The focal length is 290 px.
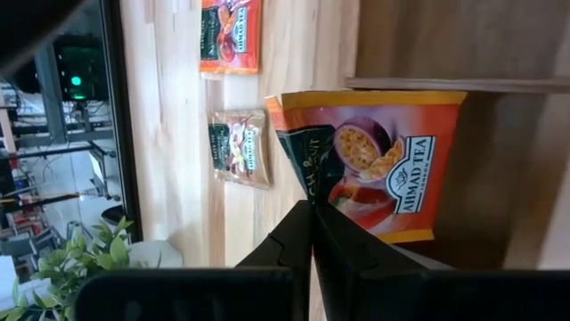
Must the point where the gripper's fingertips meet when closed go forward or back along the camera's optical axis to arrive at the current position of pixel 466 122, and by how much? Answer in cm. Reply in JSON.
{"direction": "forward", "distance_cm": 2.3}

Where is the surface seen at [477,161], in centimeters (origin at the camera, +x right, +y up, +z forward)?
(8.8, 0.1, 13.1)

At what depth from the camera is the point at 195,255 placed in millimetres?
364

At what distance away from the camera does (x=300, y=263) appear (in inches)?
2.42

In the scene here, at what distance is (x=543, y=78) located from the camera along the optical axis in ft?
0.362

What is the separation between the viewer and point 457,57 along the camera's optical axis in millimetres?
127

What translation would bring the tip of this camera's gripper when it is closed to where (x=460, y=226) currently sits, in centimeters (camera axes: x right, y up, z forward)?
(7.6, -1.2, 3.3)

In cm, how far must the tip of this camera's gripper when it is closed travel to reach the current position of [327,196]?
0.9

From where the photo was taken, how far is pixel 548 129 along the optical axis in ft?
0.372

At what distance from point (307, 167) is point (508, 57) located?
94 mm

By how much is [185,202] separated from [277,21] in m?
0.242

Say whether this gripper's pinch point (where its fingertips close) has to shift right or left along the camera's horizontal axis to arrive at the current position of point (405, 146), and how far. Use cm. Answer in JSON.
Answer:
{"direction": "right", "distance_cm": 3.4}

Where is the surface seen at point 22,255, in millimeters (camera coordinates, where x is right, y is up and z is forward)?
(-2187, -762, 2366)

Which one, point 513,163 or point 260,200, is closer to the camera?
point 513,163

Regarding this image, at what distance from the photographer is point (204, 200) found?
1.051 ft

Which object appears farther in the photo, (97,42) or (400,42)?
(97,42)

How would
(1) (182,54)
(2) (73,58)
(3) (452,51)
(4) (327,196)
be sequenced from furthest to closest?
(2) (73,58) > (1) (182,54) > (3) (452,51) > (4) (327,196)

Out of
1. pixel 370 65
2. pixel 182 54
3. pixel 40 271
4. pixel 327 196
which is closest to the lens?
pixel 327 196

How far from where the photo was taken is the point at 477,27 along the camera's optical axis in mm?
120

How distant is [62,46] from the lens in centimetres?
177.2

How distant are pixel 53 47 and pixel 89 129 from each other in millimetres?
590

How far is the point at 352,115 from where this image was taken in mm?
102

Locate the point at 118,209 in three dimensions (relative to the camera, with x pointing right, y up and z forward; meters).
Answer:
(-0.284, -0.078, 0.482)

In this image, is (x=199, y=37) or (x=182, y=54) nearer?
(x=199, y=37)

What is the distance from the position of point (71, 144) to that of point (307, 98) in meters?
2.556

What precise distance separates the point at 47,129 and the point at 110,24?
1940mm

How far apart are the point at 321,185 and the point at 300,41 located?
12.2 cm
